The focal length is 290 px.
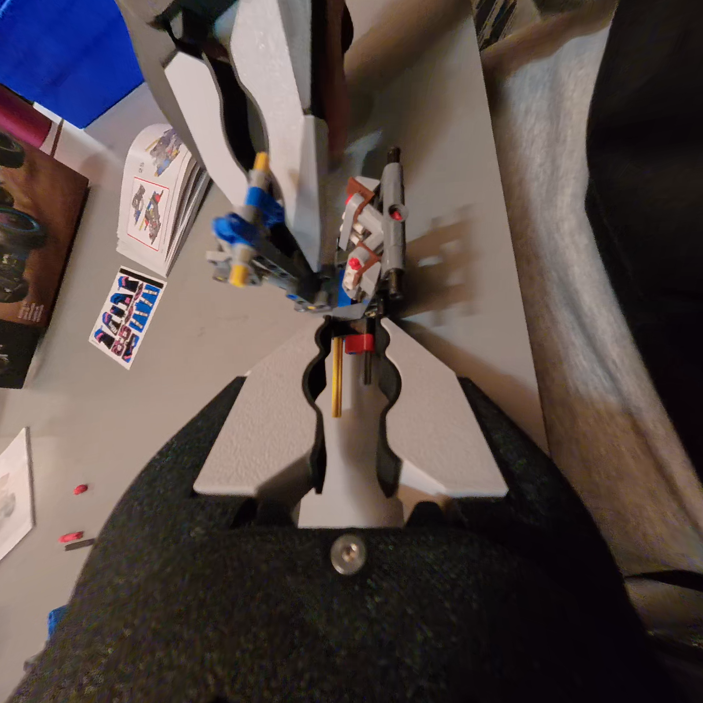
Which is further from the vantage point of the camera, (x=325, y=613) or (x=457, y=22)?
(x=457, y=22)

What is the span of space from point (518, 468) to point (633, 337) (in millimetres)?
132

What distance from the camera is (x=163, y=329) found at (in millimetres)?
236

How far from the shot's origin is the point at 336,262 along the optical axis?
146mm

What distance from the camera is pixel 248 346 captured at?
0.192 m

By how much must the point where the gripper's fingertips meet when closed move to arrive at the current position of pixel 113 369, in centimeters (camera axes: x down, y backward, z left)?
(3.0, -10.2, 20.6)

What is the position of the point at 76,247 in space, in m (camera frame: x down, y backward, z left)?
(-0.121, -0.343, 0.319)

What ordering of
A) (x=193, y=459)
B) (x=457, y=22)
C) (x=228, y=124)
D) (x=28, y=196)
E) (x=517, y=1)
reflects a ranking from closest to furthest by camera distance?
(x=193, y=459), (x=228, y=124), (x=457, y=22), (x=28, y=196), (x=517, y=1)

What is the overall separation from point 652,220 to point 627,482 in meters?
0.133

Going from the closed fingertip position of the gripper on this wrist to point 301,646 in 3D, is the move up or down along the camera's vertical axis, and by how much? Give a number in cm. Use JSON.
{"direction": "down", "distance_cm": 5.5}

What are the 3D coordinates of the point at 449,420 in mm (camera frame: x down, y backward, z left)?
(19, -80, -27)

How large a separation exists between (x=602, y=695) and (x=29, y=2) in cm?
56.9

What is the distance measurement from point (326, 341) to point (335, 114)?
0.341 ft

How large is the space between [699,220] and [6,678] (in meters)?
0.501

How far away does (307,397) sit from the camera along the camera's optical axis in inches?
3.50

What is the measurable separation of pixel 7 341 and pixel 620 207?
19.91 inches

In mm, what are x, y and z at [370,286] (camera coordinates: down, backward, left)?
(-24, -110, -7)

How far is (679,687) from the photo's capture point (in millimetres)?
110

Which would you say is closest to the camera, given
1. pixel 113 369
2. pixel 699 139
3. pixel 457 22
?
pixel 699 139

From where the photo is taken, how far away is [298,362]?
0.103 m

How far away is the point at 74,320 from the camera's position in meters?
0.306

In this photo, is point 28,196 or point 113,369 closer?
point 113,369

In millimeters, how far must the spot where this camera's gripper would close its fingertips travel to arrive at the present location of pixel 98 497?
242

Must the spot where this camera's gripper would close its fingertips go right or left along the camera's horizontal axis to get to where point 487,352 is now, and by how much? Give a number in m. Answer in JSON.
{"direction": "right", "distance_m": 0.060}

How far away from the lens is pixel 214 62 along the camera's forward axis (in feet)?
0.405

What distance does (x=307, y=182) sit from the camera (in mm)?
129

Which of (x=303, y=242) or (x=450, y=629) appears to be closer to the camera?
(x=450, y=629)
